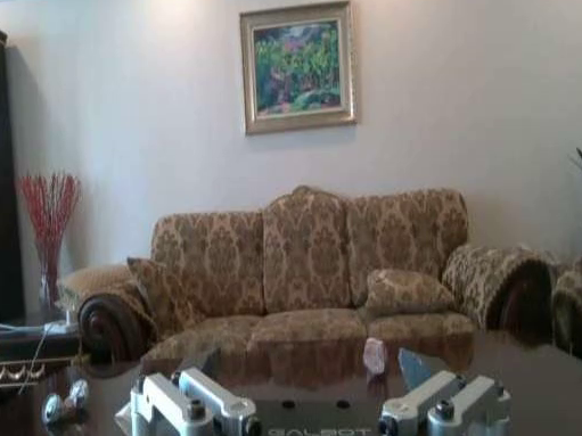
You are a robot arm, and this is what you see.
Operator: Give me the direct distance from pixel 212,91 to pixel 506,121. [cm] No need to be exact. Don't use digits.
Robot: two hundred seven centimetres
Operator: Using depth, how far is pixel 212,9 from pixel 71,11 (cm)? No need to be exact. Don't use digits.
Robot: one hundred eight centimetres
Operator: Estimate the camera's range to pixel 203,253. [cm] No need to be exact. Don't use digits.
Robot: two hundred thirty-six centimetres
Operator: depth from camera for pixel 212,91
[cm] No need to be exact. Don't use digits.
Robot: two hundred seventy-one centimetres
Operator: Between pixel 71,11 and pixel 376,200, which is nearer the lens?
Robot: pixel 376,200
